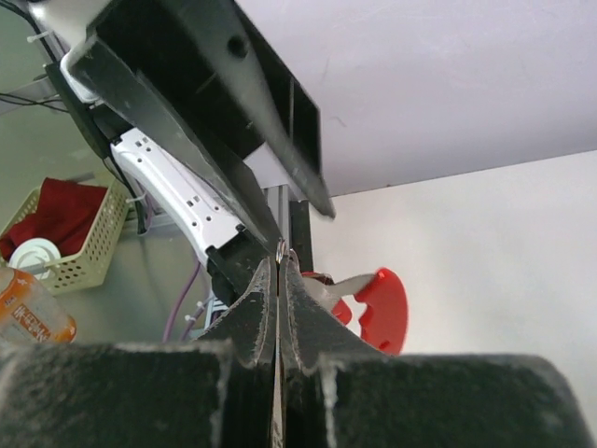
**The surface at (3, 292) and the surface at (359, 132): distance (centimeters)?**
60.5

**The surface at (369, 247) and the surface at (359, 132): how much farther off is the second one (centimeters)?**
9.8

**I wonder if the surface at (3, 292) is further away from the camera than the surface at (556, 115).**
no

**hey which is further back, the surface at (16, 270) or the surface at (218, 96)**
surface at (16, 270)

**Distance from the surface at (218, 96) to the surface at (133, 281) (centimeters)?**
57.3

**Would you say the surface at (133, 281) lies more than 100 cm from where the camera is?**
no

